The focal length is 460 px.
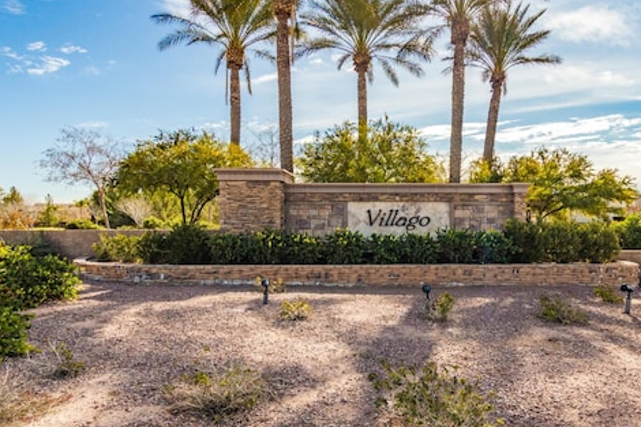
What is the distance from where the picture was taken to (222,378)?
13.8ft

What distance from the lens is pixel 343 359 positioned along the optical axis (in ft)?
16.9

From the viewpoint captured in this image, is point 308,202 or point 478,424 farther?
point 308,202

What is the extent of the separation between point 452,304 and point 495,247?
3.83m

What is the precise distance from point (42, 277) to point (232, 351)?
4.44m

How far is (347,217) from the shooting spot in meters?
11.7

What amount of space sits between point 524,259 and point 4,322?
9.96 metres

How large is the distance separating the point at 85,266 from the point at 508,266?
32.3ft

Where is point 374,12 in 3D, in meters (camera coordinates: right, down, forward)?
(2.33, -8.47, 19.44)

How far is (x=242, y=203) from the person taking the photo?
1140 cm

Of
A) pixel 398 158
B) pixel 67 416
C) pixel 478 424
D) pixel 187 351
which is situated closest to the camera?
pixel 478 424

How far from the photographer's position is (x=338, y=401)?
404cm

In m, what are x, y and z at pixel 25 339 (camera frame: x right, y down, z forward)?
(-3.45, 1.49, 5.71)

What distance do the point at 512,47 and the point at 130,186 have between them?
1733cm

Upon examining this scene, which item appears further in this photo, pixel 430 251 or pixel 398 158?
pixel 398 158

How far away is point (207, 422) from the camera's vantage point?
378 centimetres

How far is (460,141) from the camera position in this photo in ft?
58.0

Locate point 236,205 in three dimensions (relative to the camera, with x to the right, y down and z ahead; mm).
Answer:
(-2015, -187, 11415)

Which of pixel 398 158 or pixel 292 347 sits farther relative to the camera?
pixel 398 158

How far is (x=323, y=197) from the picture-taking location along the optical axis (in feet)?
38.5

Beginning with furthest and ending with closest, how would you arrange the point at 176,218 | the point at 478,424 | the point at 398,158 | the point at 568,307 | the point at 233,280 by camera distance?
the point at 176,218
the point at 398,158
the point at 233,280
the point at 568,307
the point at 478,424

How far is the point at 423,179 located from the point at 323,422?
14947mm

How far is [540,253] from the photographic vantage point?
10.3 m
